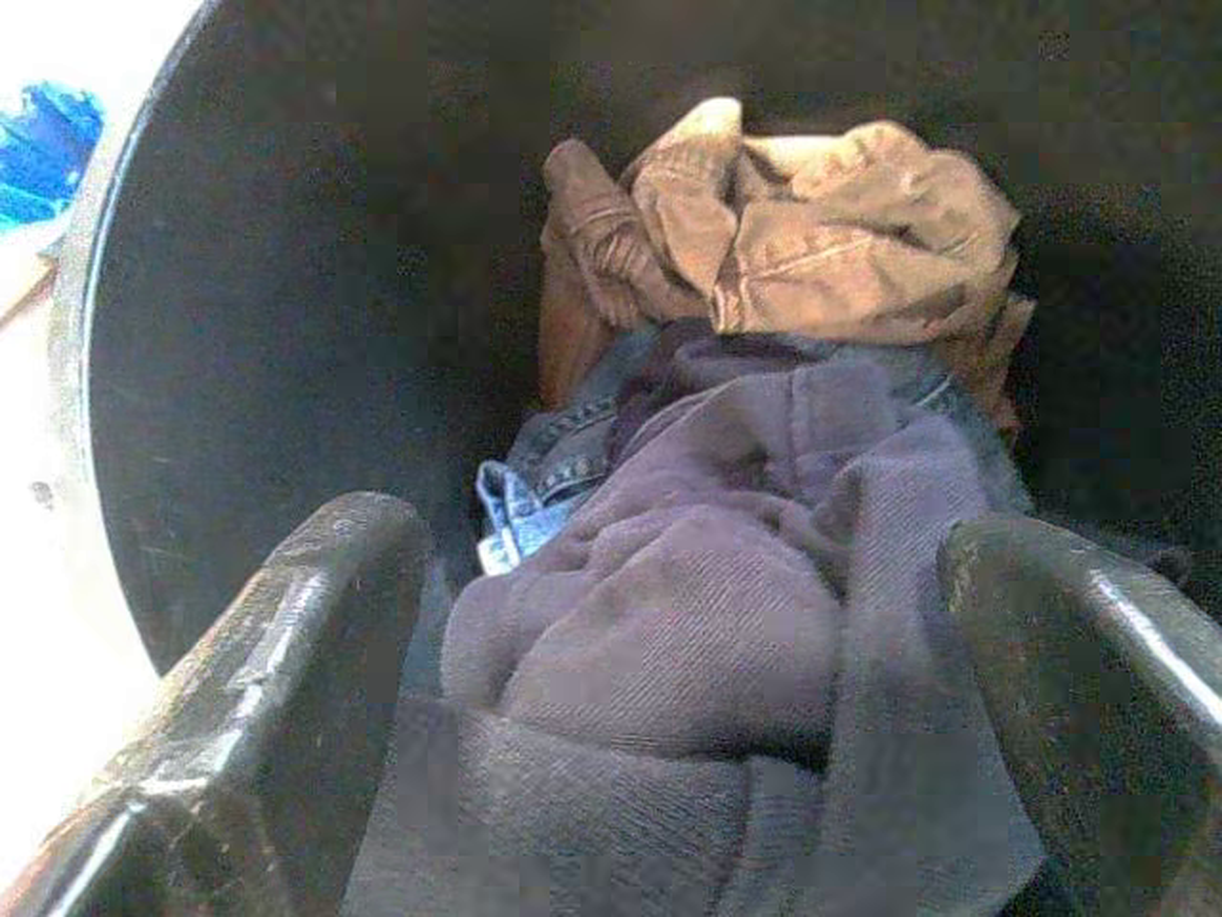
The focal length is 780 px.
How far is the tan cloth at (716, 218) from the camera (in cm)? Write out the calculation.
True size ≈ 18.8 cm
Opposite edges: (547, 175), (1008, 292)
Size in the image = √((1008 − 547)² + (292 − 175)²) = 476 px
Distance from the camera = focal length × true size / size in the image = 780 × 18.8 / 476 = 30.8 cm
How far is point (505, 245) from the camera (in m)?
0.336
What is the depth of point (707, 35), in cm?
27.3
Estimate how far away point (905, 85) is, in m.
0.271
